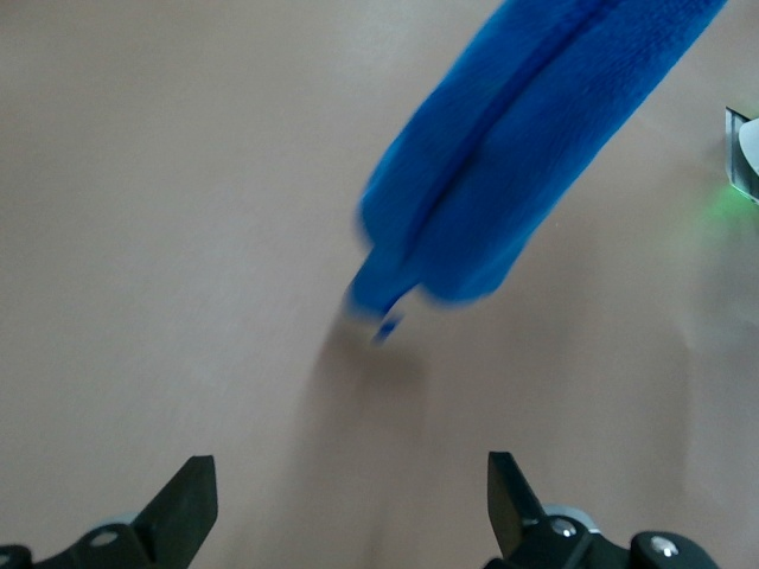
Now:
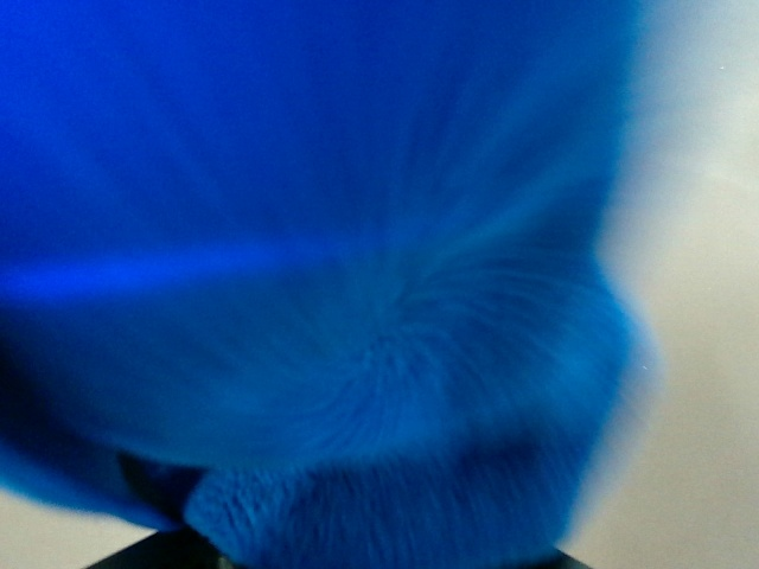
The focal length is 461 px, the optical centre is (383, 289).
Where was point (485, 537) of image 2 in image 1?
on the gripper
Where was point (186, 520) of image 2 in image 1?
on the gripper
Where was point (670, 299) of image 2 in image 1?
[579, 188]
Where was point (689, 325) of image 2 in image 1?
[587, 206]
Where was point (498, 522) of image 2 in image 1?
on the gripper
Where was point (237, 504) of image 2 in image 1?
on the gripper
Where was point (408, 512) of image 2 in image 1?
on the gripper
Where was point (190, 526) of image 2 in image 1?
on the gripper
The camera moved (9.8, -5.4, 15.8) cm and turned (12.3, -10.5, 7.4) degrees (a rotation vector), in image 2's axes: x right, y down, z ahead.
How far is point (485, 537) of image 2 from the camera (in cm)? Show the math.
Same point in image 1: it moves with the camera, so can't triangulate
Depth ≈ 9.9 cm
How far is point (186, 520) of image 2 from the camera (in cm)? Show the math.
Same point in image 1: it moves with the camera, so can't triangulate
Depth ≈ 10.7 cm
